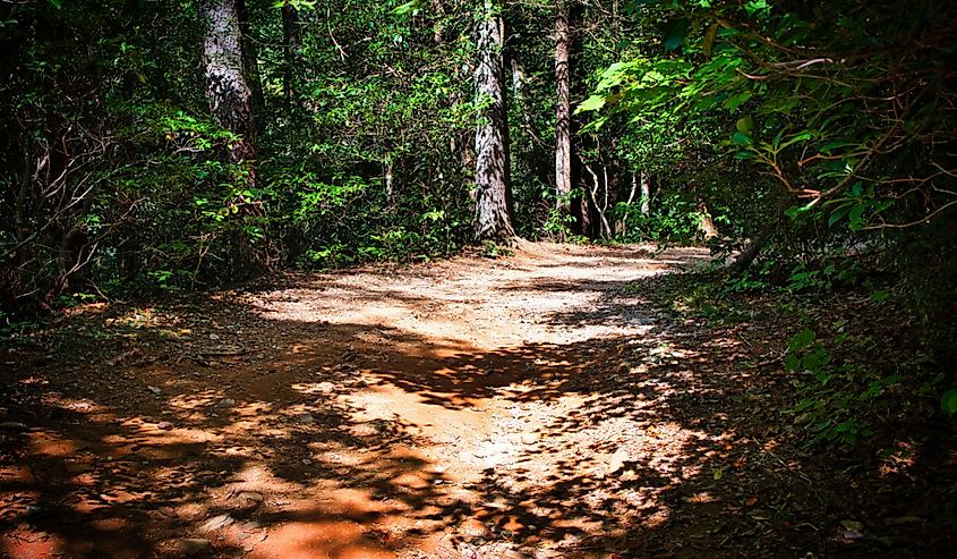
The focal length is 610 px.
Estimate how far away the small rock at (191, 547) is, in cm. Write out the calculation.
Endpoints: (175, 547), (211, 547)
Real size ≈ 17.4 cm
Apparent size = 211 - 175 = 36 px
Distance = focal length · real size / apparent size = 610 · 17.4 / 36 = 294.8 cm
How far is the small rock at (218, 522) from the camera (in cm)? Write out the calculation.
Endpoints: (199, 530), (233, 517)
Real size ≈ 18.6 cm
Apparent size = √((233 - 199)² + (530 - 517)²) = 36 px
Distance = focal length · real size / apparent size = 610 · 18.6 / 36 = 315.2 cm
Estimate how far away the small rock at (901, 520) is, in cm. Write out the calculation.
Endpoints: (884, 522), (923, 518)
Real size ≈ 17.3 cm
Apparent size = √((923 - 884)² + (522 - 518)²) = 39 px
Distance = focal length · real size / apparent size = 610 · 17.3 / 39 = 270.6 cm
